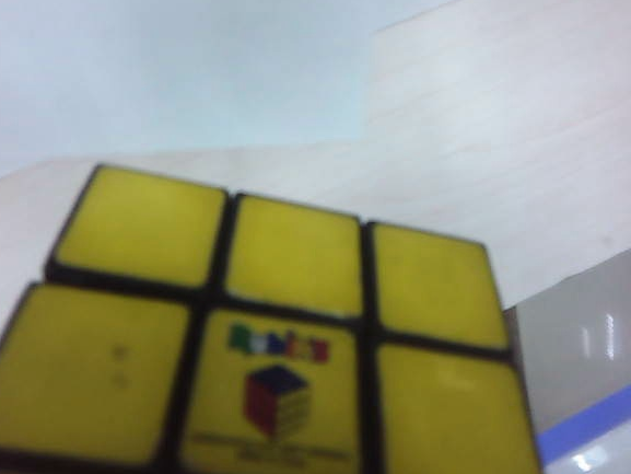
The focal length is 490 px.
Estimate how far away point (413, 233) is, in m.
0.07
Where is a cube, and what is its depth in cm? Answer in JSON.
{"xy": [294, 259], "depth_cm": 6.3}
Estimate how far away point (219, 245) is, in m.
0.06
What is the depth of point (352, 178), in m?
0.20
